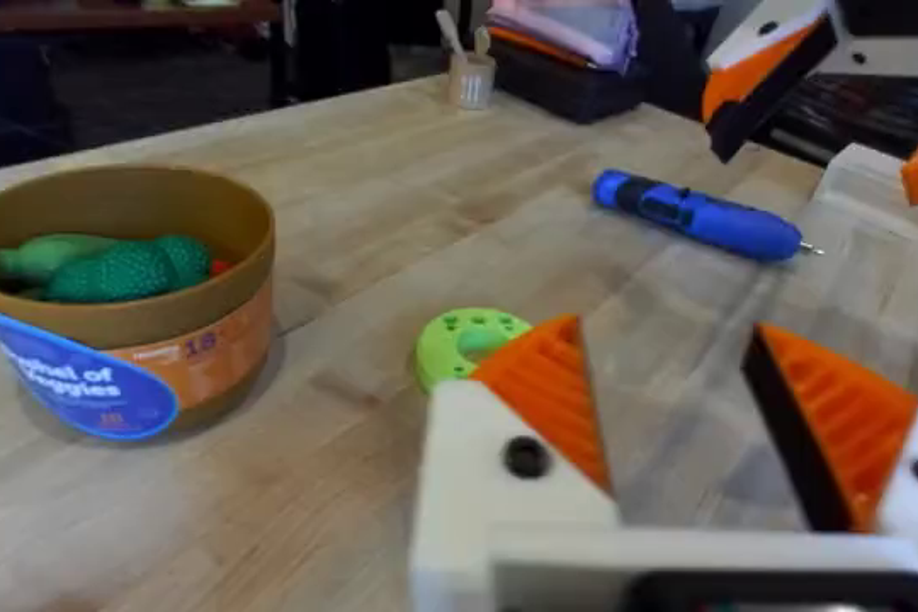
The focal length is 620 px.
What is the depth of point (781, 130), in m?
1.773
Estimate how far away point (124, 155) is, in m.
0.576
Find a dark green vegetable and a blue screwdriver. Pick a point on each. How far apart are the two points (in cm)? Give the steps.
Dark green vegetable: pixel (135, 269), depth ≈ 28.4 cm
Blue screwdriver: pixel (701, 215), depth ≈ 60.6 cm
Gap across the image ≈ 36.3 cm
Depth gap = 60.6 − 28.4 = 32.2 cm
Distance = √(gap across the image² + depth gap²) = √(36.3² + 32.2²) = 48.5 cm
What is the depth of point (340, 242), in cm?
51.7
